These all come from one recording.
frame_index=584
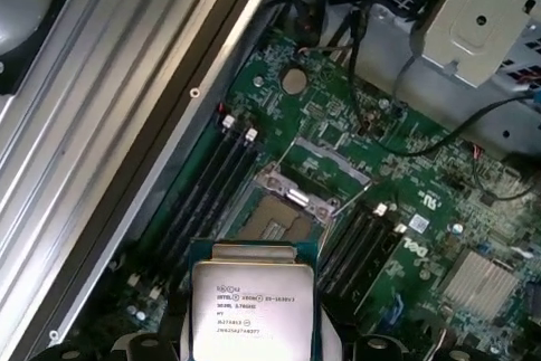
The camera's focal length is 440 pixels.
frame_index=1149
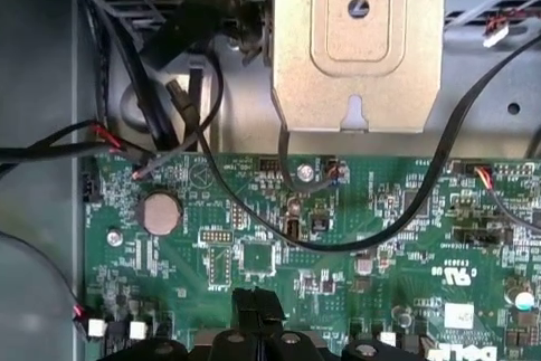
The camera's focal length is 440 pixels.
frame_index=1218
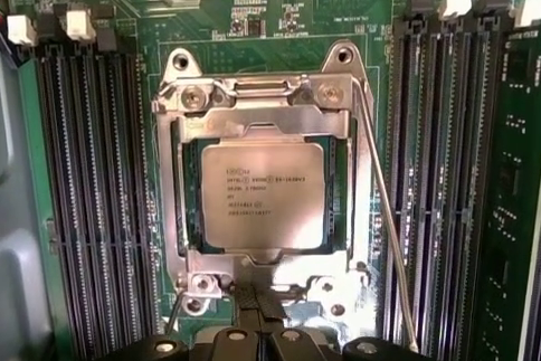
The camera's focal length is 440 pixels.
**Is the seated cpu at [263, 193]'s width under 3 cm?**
No

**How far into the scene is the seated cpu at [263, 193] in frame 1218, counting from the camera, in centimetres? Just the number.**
15.5

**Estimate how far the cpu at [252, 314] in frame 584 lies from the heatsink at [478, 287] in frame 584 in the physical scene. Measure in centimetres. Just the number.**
28.0

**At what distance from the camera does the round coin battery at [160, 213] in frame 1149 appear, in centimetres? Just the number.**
21.7

